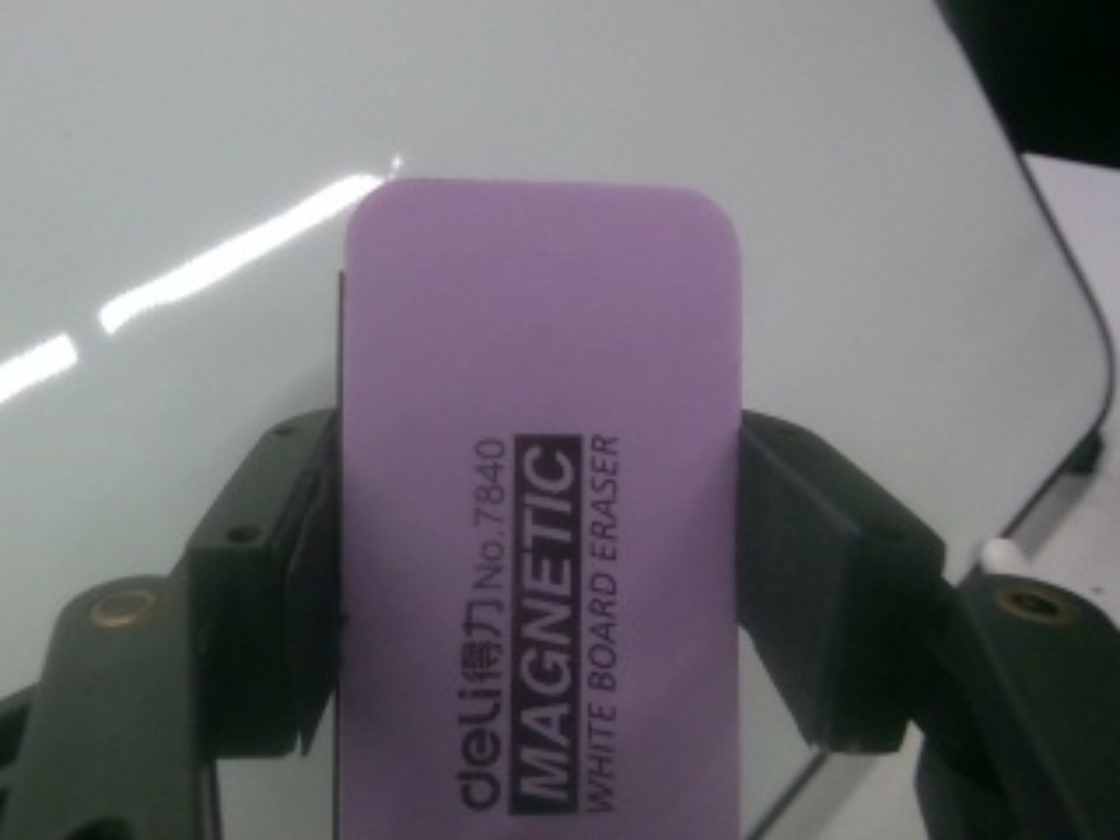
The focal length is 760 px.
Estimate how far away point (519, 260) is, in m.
0.084
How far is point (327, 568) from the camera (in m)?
0.080
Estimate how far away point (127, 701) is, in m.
0.056
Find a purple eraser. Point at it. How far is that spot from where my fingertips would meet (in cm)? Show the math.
Where the fingertips would meet: pixel (528, 463), depth ≈ 11.2 cm
Purple eraser: pixel (544, 341), depth ≈ 8.3 cm
Ahead = object depth − fingertip depth = 8.3 − 11.2 = -2.9 cm
Right of the fingertips ≈ -0.1 cm
Down from the fingertips ≈ -1.5 cm
Straight-line distance = √(ahead² + right² + down²) = √((-2.9)² + (-0.1)² + (-1.5)²) = 3.3 cm
